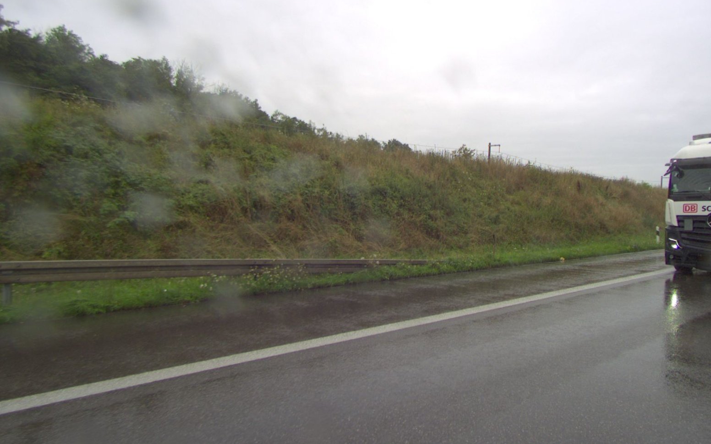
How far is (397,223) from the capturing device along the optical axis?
56.1ft

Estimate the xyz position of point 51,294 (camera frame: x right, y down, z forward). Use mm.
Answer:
(-5142, 1179, 7968)

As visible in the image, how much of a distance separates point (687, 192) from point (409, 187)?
976 centimetres

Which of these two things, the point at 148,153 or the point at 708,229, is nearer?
the point at 708,229

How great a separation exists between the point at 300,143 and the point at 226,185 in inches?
233

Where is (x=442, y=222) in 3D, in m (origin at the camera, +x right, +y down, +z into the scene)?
(3.51, 0.03, 18.13)

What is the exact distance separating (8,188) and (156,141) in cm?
531

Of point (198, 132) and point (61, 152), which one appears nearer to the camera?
point (61, 152)

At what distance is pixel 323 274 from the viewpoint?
10.3m

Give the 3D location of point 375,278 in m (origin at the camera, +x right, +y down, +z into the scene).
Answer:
(0.48, 1.29, 10.74)

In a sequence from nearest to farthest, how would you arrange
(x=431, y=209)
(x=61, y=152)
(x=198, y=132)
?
(x=61, y=152), (x=198, y=132), (x=431, y=209)

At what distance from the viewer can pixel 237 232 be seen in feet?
42.8

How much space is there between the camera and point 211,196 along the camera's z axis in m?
13.2

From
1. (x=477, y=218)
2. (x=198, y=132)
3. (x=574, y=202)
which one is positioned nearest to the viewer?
(x=198, y=132)

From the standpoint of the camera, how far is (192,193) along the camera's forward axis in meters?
13.2

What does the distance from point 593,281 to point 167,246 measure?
10135 mm

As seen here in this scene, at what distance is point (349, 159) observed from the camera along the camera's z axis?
19.9 metres

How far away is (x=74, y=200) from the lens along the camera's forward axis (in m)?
11.0

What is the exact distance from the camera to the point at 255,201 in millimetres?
14207

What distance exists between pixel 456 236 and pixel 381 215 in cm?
324

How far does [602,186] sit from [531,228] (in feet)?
52.9

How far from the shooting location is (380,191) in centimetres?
1808

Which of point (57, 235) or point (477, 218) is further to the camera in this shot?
point (477, 218)
